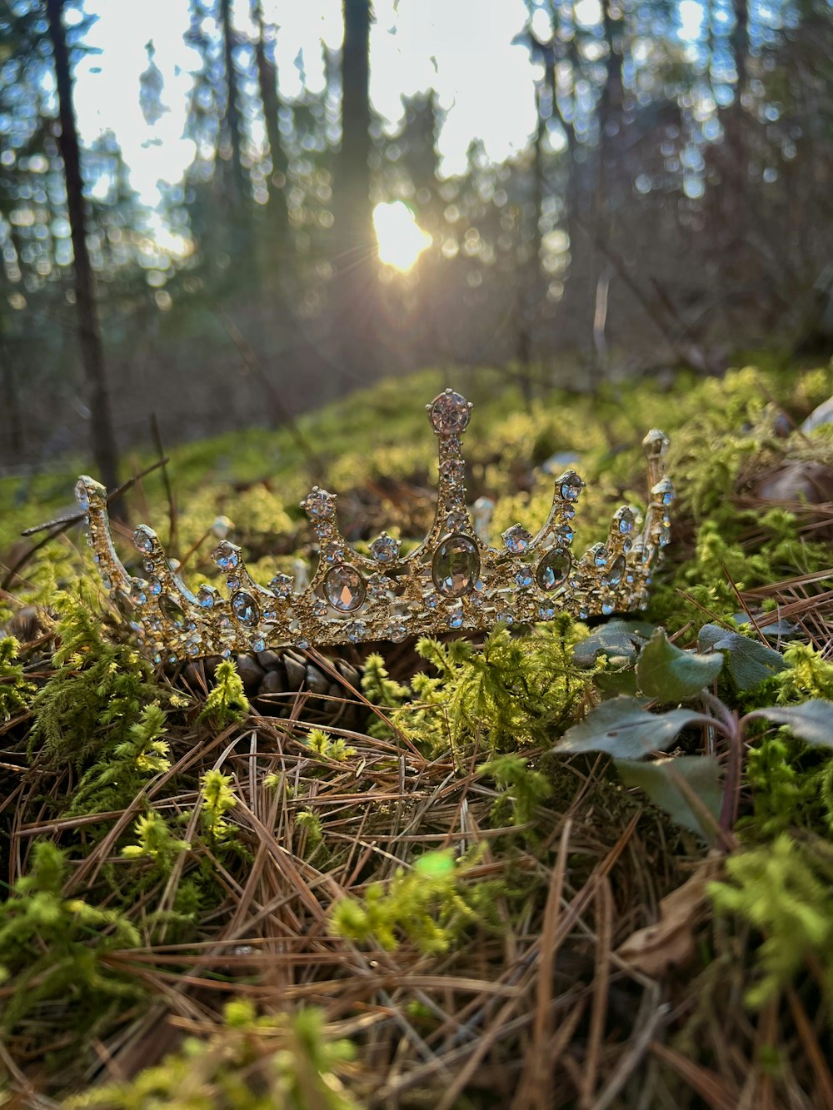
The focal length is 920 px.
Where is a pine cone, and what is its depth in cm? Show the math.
Position in the image: (291, 682)
Opposite edges: (189, 664), (365, 709)
Span in the image = sqrt((365 - 189)^2 + (709 - 664)^2) = 182 px
Physical span ≈ 4.7 cm
Distance = focal length * physical span / span in the image = 920 * 4.7 / 182 = 23.8 cm
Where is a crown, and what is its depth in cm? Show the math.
Position in the image: (386, 572)
Opposite edges: (112, 599), (666, 536)
Span in the image = sqrt((666 - 112)^2 + (599 - 536)^2) = 558 px
Physical span ≈ 14.9 cm
Distance = focal length * physical span / span in the image = 920 * 14.9 / 558 = 24.6 cm
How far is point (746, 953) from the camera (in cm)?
14.3
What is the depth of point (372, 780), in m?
0.202
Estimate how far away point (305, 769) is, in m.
0.207
